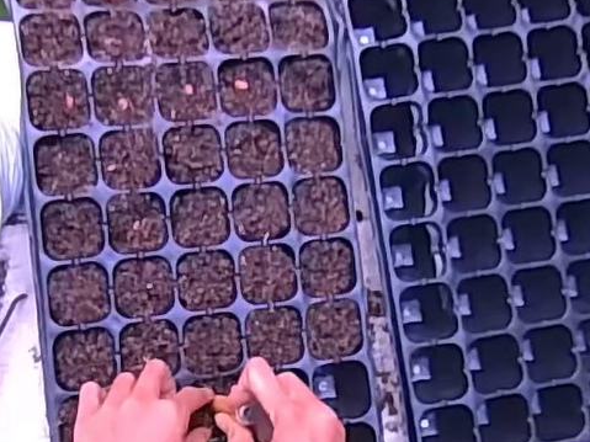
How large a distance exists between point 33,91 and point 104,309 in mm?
183

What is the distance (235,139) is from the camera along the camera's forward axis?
24.96 inches

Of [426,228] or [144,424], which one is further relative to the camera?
[426,228]

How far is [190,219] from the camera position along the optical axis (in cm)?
61.6

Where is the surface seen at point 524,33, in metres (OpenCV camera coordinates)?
(0.196, -0.162, 0.710)

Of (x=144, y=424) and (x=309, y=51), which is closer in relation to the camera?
(x=144, y=424)

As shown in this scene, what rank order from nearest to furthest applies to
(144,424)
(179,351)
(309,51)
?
(144,424) < (179,351) < (309,51)

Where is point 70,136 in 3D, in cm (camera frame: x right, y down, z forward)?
(-18.2, -6.9, 59.5)

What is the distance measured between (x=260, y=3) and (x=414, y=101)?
0.511ft

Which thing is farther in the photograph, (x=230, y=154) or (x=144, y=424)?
(x=230, y=154)

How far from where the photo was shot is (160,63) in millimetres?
619

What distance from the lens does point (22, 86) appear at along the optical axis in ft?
1.934

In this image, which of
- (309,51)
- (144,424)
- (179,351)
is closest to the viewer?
(144,424)

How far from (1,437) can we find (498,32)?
21.74 inches

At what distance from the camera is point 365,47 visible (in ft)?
2.213

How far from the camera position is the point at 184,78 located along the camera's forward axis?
624 millimetres

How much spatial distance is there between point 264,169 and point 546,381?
1.033ft

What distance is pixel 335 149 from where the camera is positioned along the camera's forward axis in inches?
25.88

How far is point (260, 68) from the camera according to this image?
0.645m

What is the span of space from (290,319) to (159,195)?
149mm

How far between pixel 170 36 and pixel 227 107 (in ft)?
0.248

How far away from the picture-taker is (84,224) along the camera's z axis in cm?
59.2

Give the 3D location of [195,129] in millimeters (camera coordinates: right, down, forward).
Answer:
(-85, -75, 624)
